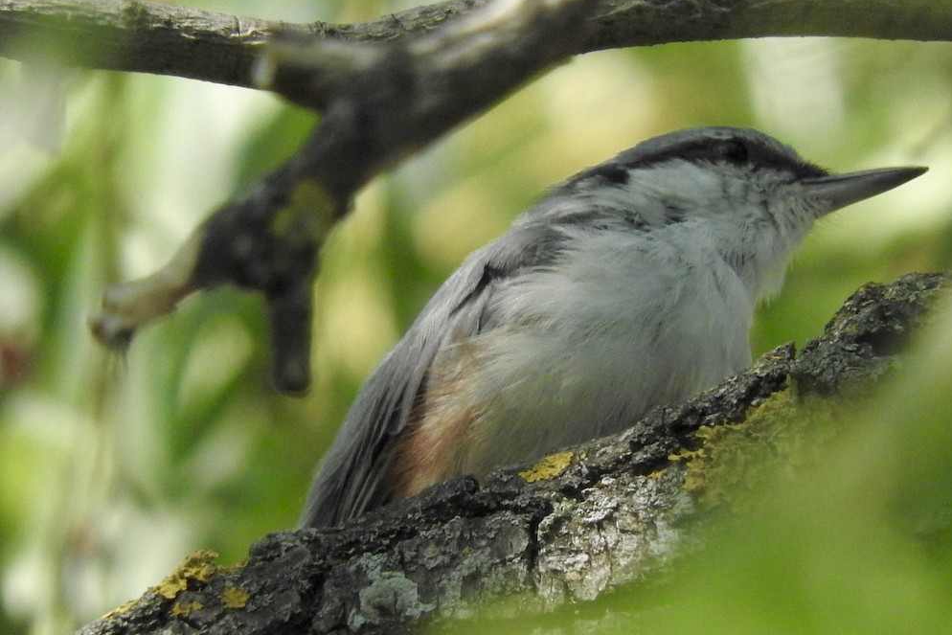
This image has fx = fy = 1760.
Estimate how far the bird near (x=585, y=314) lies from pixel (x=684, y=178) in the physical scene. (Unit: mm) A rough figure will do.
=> approximately 44 mm
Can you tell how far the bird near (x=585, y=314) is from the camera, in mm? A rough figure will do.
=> approximately 271 mm
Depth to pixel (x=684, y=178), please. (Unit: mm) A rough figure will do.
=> approximately 305 mm
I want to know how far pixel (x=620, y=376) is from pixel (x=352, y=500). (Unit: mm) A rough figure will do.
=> approximately 50 mm
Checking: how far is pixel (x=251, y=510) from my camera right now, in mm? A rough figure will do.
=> approximately 299 mm
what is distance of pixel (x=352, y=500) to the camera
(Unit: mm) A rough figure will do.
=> approximately 283 mm
